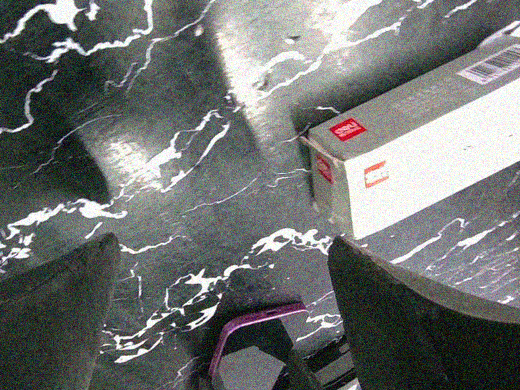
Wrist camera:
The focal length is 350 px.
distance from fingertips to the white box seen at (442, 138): 10.5 cm
